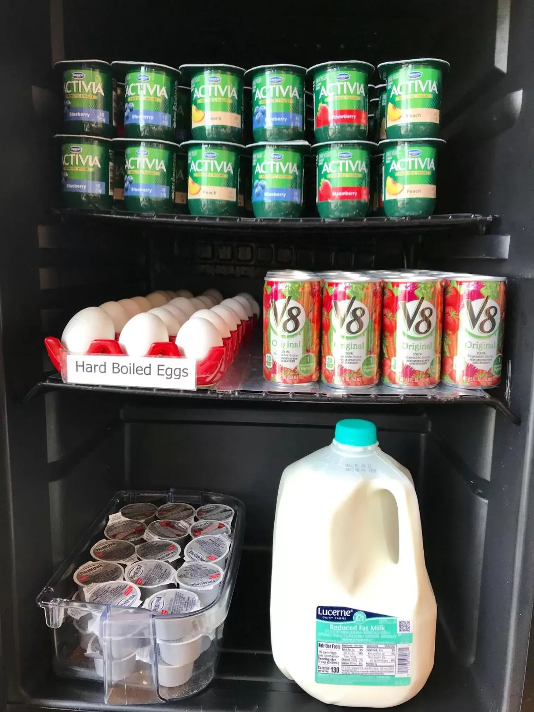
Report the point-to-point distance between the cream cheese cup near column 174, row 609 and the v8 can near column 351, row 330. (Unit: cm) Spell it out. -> Twenty-nine centimetres
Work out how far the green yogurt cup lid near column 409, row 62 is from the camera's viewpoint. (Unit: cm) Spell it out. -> Sixty-one centimetres
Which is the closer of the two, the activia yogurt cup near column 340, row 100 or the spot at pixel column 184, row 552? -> The activia yogurt cup near column 340, row 100
